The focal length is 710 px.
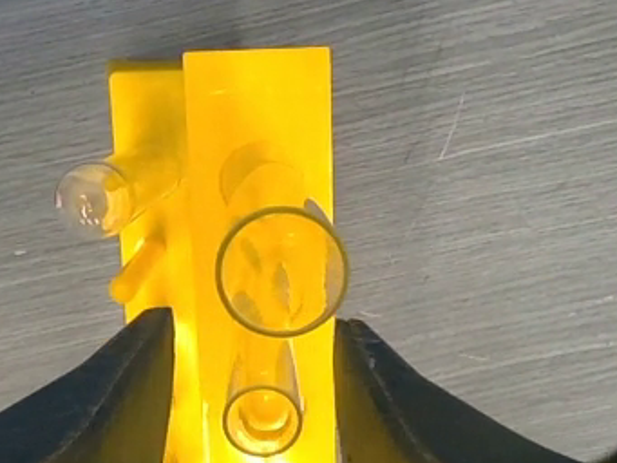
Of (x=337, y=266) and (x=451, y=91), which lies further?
(x=451, y=91)

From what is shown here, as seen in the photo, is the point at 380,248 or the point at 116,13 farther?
the point at 380,248

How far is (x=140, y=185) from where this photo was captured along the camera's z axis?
0.190m

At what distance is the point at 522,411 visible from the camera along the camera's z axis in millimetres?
303

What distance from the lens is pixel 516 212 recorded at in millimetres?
289

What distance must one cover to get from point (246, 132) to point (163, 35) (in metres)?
0.103

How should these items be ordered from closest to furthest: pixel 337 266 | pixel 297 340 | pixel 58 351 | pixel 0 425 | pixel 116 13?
1. pixel 0 425
2. pixel 337 266
3. pixel 297 340
4. pixel 116 13
5. pixel 58 351

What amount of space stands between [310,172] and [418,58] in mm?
111

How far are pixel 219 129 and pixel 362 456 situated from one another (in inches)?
4.08

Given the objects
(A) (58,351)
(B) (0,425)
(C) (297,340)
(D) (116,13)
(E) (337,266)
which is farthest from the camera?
(A) (58,351)

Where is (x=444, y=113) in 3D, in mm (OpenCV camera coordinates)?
(52, -46, 280)

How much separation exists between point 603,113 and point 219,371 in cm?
18.6

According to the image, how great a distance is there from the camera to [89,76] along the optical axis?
26.8 cm

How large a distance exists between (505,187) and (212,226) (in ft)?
0.469

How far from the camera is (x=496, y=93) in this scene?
0.919 feet

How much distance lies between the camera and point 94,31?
10.46 inches

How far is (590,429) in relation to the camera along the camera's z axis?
1.006 ft

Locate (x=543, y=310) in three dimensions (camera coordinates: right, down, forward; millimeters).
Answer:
(96, 32, 296)

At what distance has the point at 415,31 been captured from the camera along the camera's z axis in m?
0.274

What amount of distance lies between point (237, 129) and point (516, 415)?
190 millimetres

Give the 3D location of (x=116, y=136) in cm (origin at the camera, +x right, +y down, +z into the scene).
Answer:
(-7.1, -3.5, 25.8)

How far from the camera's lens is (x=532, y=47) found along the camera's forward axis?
0.913ft

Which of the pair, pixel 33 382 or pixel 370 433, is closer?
pixel 370 433
